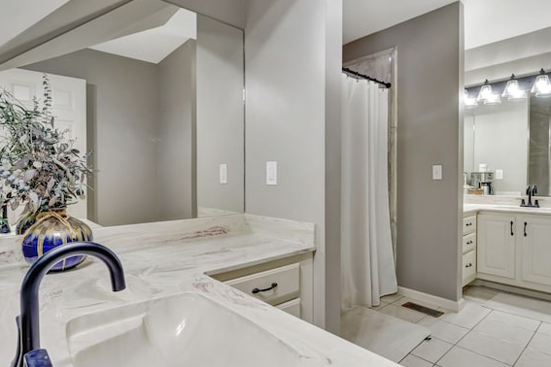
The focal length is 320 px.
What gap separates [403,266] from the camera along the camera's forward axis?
2.98 metres

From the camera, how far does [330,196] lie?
1.52 m

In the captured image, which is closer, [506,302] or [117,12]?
[117,12]

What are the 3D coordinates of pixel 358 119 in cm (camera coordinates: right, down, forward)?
(64, -50, 250)

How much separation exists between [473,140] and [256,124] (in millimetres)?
3138

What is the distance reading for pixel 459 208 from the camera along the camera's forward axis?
8.62 feet

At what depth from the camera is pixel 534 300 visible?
2905 mm

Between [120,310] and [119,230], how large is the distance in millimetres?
751

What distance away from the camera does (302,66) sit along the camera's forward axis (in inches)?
61.5

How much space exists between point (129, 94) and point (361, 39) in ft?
8.56

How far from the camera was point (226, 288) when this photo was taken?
0.92m

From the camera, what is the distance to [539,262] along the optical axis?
2879mm

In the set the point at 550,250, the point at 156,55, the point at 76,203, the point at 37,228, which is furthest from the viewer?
the point at 550,250

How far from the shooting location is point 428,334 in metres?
2.23

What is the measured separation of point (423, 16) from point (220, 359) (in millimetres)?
3178

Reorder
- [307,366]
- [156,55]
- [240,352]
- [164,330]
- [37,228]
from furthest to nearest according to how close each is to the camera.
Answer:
[156,55], [37,228], [164,330], [240,352], [307,366]

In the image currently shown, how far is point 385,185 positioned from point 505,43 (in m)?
2.31

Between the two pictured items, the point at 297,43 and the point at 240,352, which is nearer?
the point at 240,352

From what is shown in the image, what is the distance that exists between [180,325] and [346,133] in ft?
6.29

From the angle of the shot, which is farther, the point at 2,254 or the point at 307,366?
the point at 2,254

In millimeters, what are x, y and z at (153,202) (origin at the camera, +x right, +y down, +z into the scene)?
(-605, 93, 1587)

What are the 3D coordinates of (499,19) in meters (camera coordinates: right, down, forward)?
(2.08, -1.52, 2.97)

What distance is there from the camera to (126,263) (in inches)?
48.7
